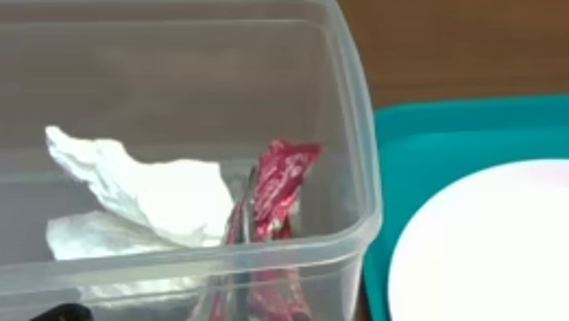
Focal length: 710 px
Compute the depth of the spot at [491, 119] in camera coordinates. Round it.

~42 cm

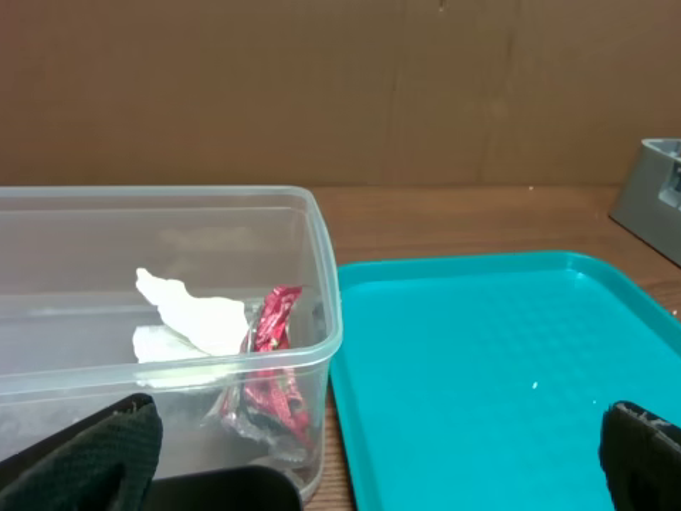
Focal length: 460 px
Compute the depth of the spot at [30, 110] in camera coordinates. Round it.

~53 cm

